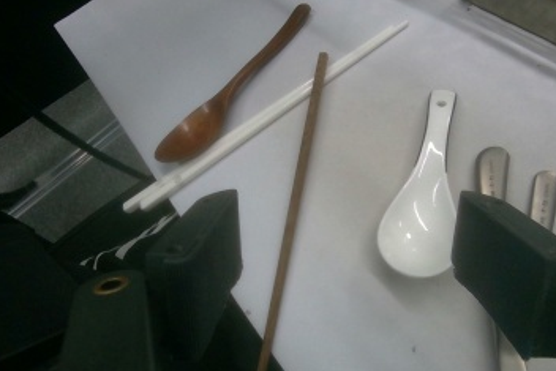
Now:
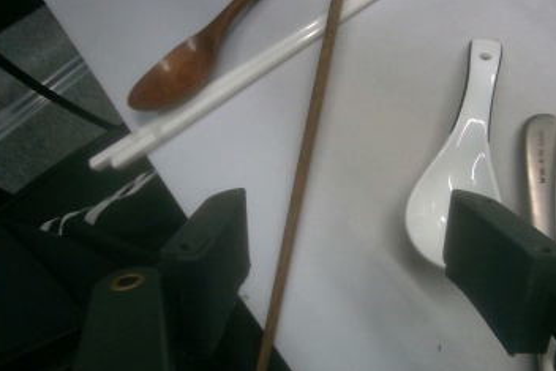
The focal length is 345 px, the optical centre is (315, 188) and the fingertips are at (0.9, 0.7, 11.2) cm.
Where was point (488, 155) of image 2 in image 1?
[446, 183]
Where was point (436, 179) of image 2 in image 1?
[403, 204]
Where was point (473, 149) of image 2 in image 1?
[433, 178]
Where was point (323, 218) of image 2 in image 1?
[312, 243]
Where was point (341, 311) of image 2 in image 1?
[329, 321]
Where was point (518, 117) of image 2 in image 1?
[473, 150]
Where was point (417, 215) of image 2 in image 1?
[387, 234]
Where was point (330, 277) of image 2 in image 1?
[319, 292]
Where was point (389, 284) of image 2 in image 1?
[368, 296]
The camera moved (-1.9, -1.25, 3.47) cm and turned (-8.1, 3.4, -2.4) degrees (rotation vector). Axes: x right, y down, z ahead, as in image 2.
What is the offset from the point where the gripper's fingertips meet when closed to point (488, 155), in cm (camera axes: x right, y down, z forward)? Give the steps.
Same point in image 1: (446, 183)
Lens distortion: small
Without the rotation = (446, 183) rotated by (8.1, -3.4, 2.4) degrees = (425, 139)
Parallax in x = 425 − 488 = -63 px
Pixels from centre = 425 − 315 = 110 px
Depth = (focal length × move right − pixels from centre × move ahead) / parallax = (345 × (-1.9) − 110 × 3.47) / (-63) = (-655.5 − 381.7) / (-63) = -1037.2 / (-63) = 16.5 cm
Right of the camera = (x − centre x) × depth / focal length = (488 − 315) × 16.5 / 345 = 8.3 cm
Down from the camera = (y − centre y) × depth / focal length = (155 − 188) × 16.5 / 345 = -1.6 cm
Offset = (right, down, depth) − fingertips = (8.3, -1.6, 16.5) − (0.9, 0.7, 11.2) = (7.4, -2.3, 5.3) cm
Between the fingers? no
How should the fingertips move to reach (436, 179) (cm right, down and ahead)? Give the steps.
Same point in image 1: (403, 204)
Lens distortion: small
Without the rotation = (403, 204) rotated by (8.1, -3.4, 2.4) degrees = (382, 158)
Parallax in x = 382 − 436 = -54 px
Pixels from centre = 382 − 315 = 67 px
Depth = (focal length × move right − pixels from centre × move ahead) / parallax = (345 × (-1.9) − 67 × 3.47) / (-54) = (-655.5 − 232.49) / (-54) = -887.99 / (-54) = 16.4 cm
Right of the camera = (x − centre x) × depth / focal length = (436 − 315) × 16.4 / 345 = 5.8 cm
Down from the camera = (y − centre y) × depth / focal length = (179 − 188) × 16.4 / 345 = -0.4 cm
Offset = (right, down, depth) − fingertips = (5.8, -0.4, 16.4) − (0.9, 0.7, 11.2) = (4.9, -1.1, 5.2) cm
Between the fingers? no
